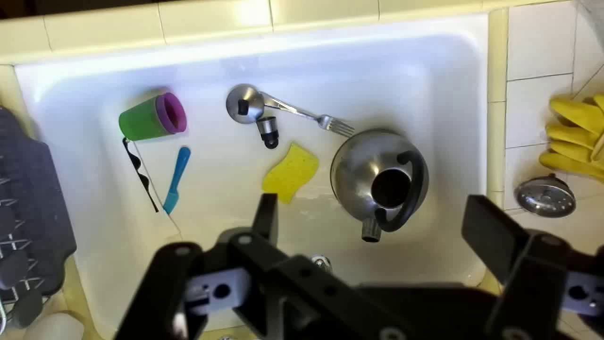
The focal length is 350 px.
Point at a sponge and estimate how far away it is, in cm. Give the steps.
Pixel: (293, 172)
Endpoints: (276, 163), (303, 185)
Apparent size = √((303 − 276)² + (185 − 163)²) = 35 px
Actual size ≈ 5.5 cm
Depth = focal length × actual size / apparent size = 350 × 5.5 / 35 = 55.0 cm
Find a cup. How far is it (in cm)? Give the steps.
Pixel: (142, 120)
Endpoints: (122, 132), (183, 108)
Apparent size = √((183 − 122)² + (132 − 108)²) = 66 px
Actual size ≈ 9.1 cm
Depth = focal length × actual size / apparent size = 350 × 9.1 / 66 = 48.3 cm
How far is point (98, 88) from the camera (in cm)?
46.5
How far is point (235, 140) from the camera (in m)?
0.527
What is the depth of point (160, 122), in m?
0.449
